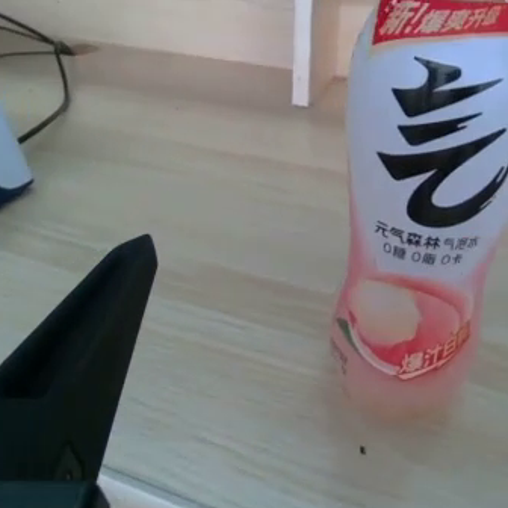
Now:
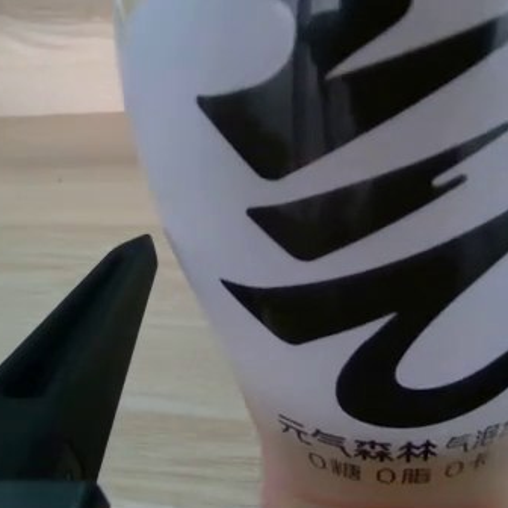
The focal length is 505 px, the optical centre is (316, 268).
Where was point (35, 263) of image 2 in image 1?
[165, 167]
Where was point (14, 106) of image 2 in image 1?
[139, 39]
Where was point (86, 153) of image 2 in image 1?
[198, 90]
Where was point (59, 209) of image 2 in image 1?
[179, 131]
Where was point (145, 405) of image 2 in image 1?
[248, 267]
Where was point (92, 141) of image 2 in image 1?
[203, 81]
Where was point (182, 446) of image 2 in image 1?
[271, 293]
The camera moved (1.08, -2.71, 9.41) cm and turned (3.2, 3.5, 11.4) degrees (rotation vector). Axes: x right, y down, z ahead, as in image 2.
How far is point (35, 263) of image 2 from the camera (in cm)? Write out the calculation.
Match in image 1: (165, 167)
Lens distortion: small
Without the rotation = (165, 167) rotated by (-3.2, -3.5, -11.4) degrees = (118, 229)
Shift in x = 118 - 35 = 83 px
Pixels from centre = 118 - 316 = -198 px
Depth = (focal length * move right - pixels from centre * move ahead) / shift = (505 * 1.08 - (-198) * 9.41) / 83 = (545.4 - (-1863.18)) / 83 = 2408.58 / 83 = 29.0 cm
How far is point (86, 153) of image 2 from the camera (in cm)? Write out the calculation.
Match in image 1: (198, 90)
Lens distortion: small
Without the rotation = (198, 90) rotated by (-3.2, -3.5, -11.4) degrees = (137, 148)
Shift in x = 137 - 86 = 51 px
Pixels from centre = 137 - 316 = -179 px
Depth = (focal length * move right - pixels from centre * move ahead) / shift = (505 * 1.08 - (-179) * 9.41) / 51 = (545.4 - (-1684.39)) / 51 = 2229.79 / 51 = 43.7 cm
